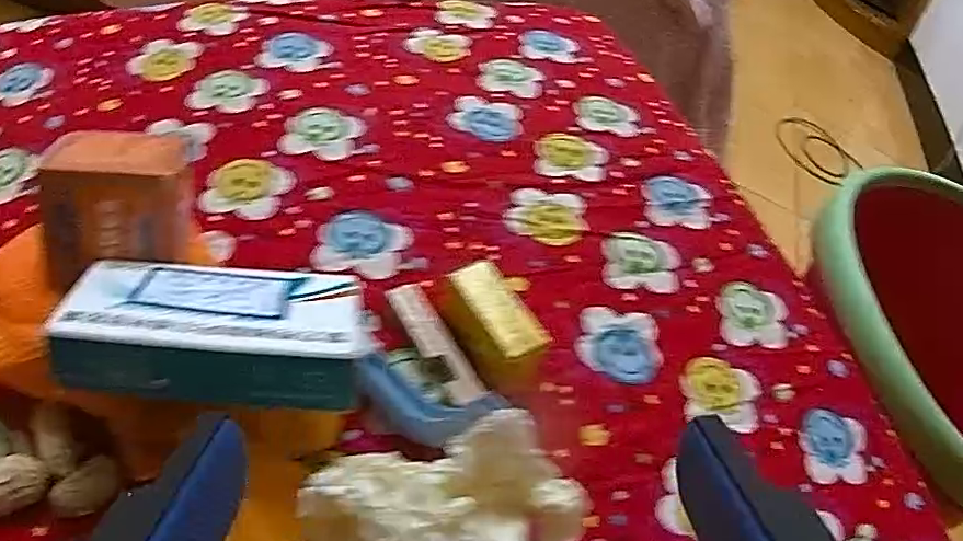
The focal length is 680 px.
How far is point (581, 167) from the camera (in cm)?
34.2
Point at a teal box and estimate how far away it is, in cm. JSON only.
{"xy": [138, 327], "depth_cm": 16.4}
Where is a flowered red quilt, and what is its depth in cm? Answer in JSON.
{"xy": [381, 139], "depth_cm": 32.4}
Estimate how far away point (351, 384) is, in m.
0.175
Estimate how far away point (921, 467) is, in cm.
26.3
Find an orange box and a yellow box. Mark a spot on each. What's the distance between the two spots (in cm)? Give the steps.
Orange box: at (114, 194), depth ≈ 19.2 cm
Yellow box: at (485, 312), depth ≈ 23.2 cm
Offset in the image plane ≈ 12.4 cm
Depth offset = 23.2 - 19.2 = 4.0 cm
Straight-line distance = sqrt(offset in the image plane^2 + depth offset^2) = sqrt(12.4^2 + 4.0^2) = 13.0 cm
